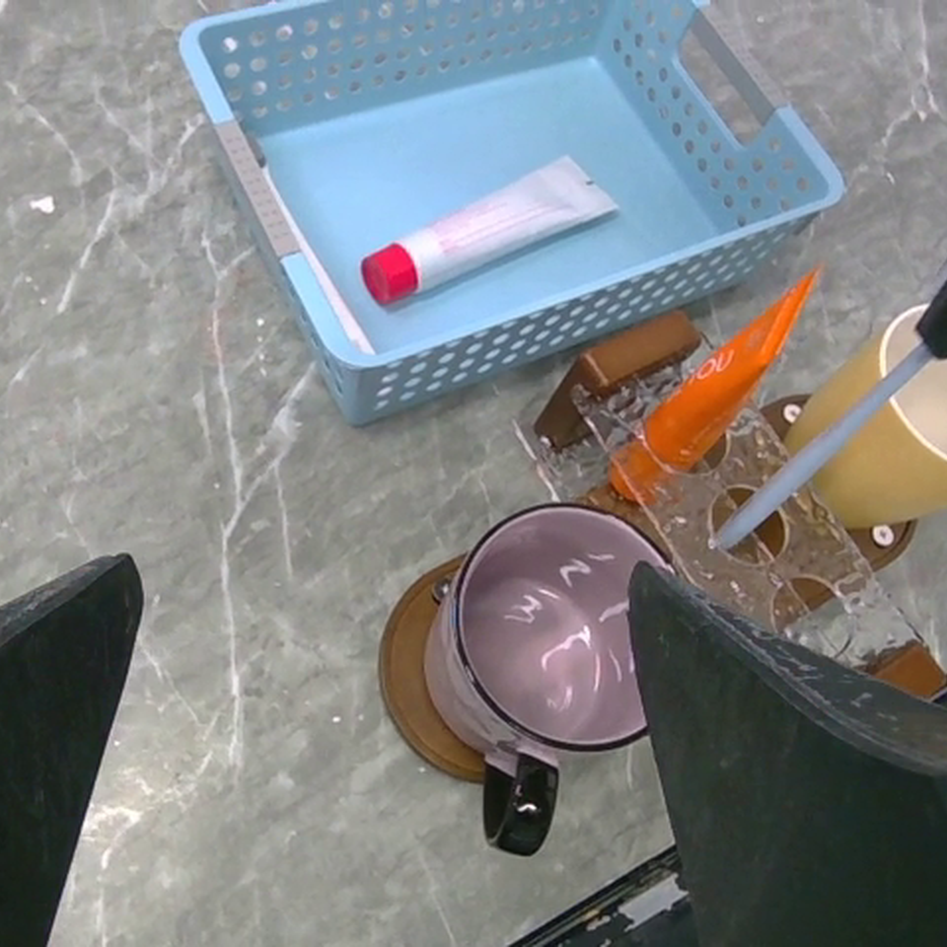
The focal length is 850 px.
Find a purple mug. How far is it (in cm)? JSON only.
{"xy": [531, 681], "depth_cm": 37.0}
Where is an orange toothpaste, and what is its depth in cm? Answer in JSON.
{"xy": [687, 423], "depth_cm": 34.1}
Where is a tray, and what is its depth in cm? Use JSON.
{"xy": [385, 107], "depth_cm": 52.3}
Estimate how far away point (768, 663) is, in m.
0.10
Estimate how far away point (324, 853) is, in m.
0.36
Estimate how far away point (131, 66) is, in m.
0.51
